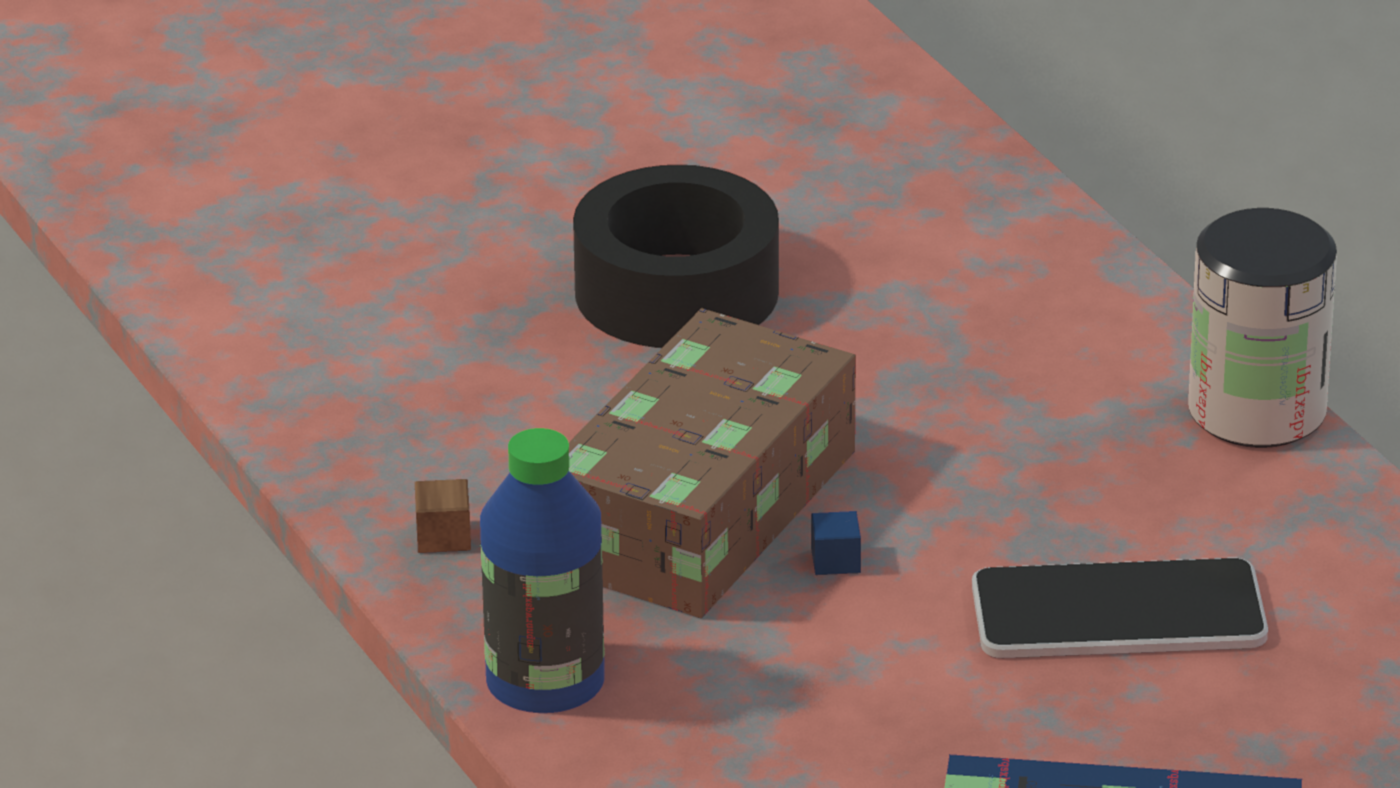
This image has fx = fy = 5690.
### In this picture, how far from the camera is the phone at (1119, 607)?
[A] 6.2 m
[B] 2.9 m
[B]

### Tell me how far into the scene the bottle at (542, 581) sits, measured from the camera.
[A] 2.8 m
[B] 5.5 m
[A]

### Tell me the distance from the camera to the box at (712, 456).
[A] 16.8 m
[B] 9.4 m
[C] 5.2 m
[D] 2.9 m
[D]

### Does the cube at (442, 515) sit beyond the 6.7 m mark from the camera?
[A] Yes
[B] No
[B]

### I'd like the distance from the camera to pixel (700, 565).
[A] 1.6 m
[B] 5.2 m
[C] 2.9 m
[C]

